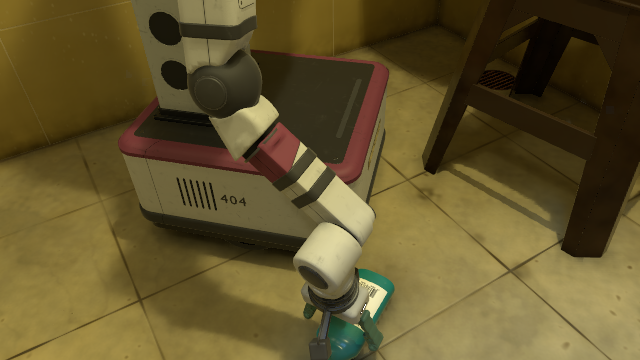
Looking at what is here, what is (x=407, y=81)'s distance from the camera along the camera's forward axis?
4.703 feet

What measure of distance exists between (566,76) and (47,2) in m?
1.273

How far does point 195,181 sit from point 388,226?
395mm

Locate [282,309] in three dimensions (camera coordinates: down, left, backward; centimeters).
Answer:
(22.4, 6.5, -87.3)

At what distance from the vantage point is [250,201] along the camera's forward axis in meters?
0.851

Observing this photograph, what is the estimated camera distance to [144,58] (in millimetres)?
1247

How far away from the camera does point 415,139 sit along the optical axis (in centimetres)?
122.8

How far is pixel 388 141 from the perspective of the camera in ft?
4.019

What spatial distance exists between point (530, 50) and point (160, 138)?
928mm

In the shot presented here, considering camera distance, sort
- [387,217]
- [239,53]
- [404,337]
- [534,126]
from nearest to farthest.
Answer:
[239,53] < [404,337] < [534,126] < [387,217]

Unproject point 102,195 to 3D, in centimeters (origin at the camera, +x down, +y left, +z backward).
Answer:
(3.4, 47.6, -110.3)

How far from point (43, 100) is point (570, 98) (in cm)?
132.8

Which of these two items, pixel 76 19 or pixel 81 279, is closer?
pixel 81 279

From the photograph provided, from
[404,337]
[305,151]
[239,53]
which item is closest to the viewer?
[239,53]

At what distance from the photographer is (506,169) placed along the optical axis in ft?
3.730

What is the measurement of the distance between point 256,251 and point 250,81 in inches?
18.66

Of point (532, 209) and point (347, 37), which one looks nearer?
point (532, 209)

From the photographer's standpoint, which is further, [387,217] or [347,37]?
[347,37]

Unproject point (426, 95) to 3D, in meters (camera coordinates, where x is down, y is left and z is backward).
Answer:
(-0.231, -0.291, -1.376)

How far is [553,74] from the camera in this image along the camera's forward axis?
1.381 m

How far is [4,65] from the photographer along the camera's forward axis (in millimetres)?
1094

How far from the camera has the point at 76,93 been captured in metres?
1.209

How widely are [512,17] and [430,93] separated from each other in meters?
0.517
